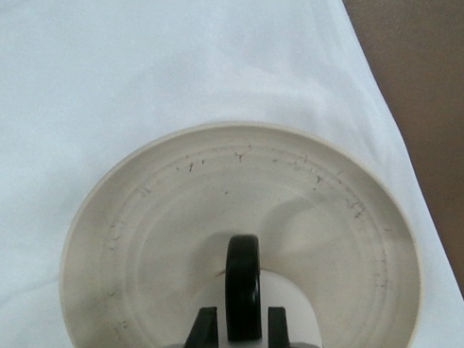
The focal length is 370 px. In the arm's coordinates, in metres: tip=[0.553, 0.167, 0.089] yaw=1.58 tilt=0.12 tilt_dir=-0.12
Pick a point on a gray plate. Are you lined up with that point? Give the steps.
Gray plate: at (151, 251)
Where the gripper would land: (243, 315)
Offset right in the image: about -0.066 m
Offset up in the image: about 0.004 m
Image right, in the arm's axes = (cos(yaw), sin(yaw)) = (cos(1.58), sin(1.58)) = (-0.009, 1.000)
Image up, in the arm's axes = (-sin(yaw), cos(yaw)) = (-1.000, -0.009)
Move = offset right * image right + offset up * image up = -0.066 * (-0.009, 1.000) + 0.004 * (-1.000, -0.009) = (-0.003, -0.066) m
Target = tip + move = (0.553, 0.167) + (-0.003, -0.066) = (0.550, 0.101) m
Length of the move = sqrt((-0.003)^2 + (-0.066)^2) = 0.066 m
Lined up (within 0.02 m)? 0.066 >= 0.02, so no
